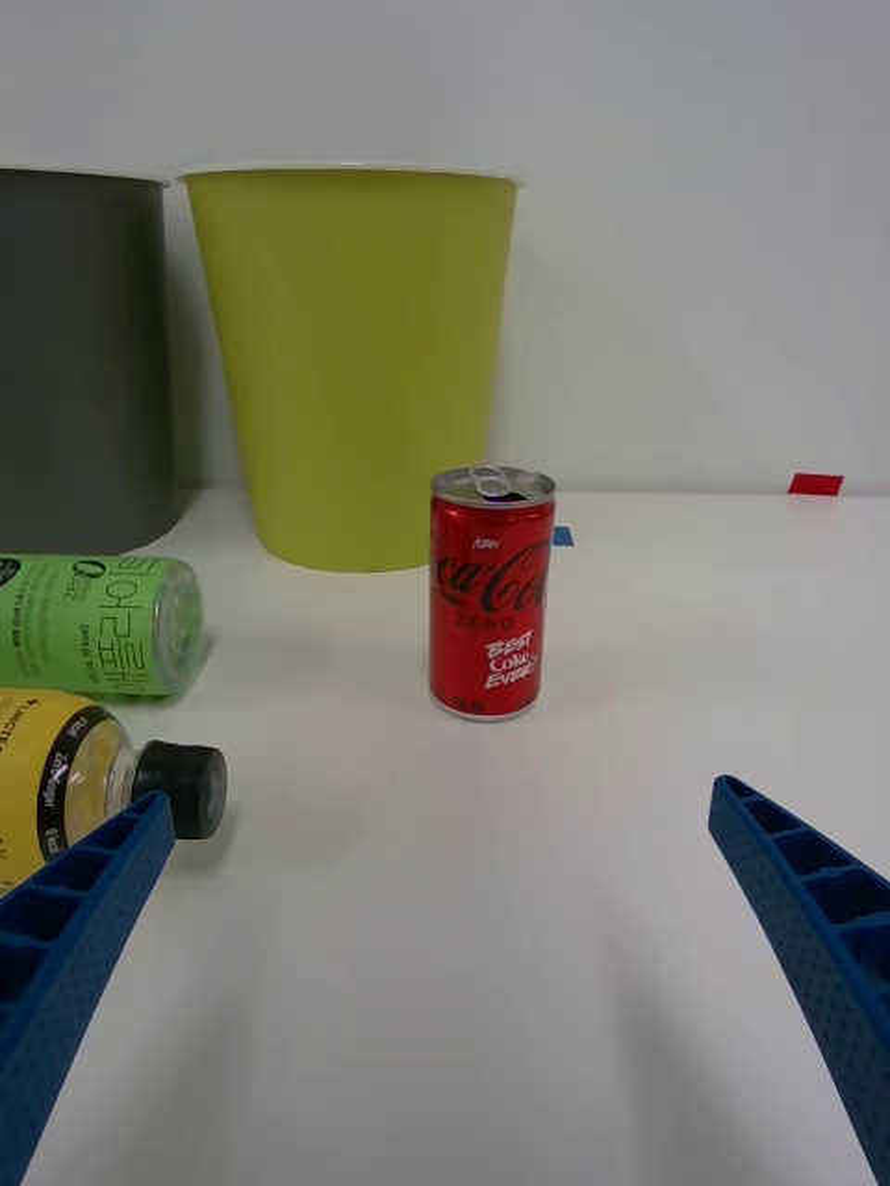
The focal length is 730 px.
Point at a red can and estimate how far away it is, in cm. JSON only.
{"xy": [490, 558], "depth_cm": 28.7}
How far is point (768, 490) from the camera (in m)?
0.63
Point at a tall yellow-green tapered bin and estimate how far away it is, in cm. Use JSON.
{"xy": [353, 343], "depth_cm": 39.8}
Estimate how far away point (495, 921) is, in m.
0.23
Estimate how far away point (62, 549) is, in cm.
46.6
